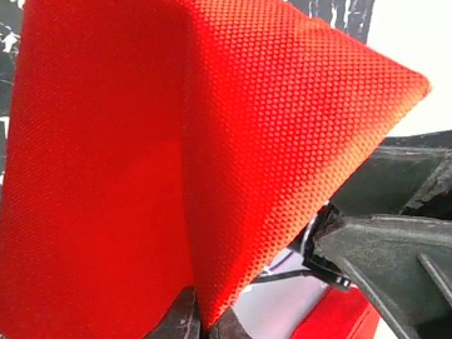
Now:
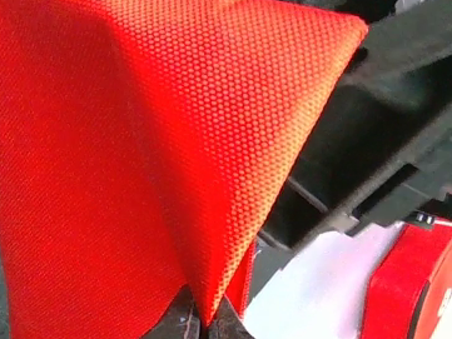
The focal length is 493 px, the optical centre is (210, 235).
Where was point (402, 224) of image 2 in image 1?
[326, 285]
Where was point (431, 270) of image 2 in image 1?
[348, 333]
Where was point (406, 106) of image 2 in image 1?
moved
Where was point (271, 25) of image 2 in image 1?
moved
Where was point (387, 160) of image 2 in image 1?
moved
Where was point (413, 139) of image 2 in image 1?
moved
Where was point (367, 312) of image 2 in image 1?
out of view
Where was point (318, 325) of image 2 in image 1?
out of view
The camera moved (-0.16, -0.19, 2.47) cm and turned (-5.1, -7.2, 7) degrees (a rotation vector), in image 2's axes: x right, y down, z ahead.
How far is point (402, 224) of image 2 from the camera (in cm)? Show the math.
Same point in image 1: (326, 285)
Lens distortion: small
Corrected for the turn = (326, 285) rotated by (5.1, 7.2, -7) degrees = (396, 223)
Disparity in x = 396 - 402 = -6 px, too small to triangulate
Depth by eye: about 88.2 cm
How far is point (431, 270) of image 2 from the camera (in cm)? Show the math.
Same point in image 1: (348, 333)
Lens distortion: small
Corrected for the turn = (348, 333) rotated by (5.1, 7.2, -7) degrees = (424, 270)
Disparity in x = 424 - 431 = -7 px, too small to triangulate
Depth by eye: about 79.9 cm
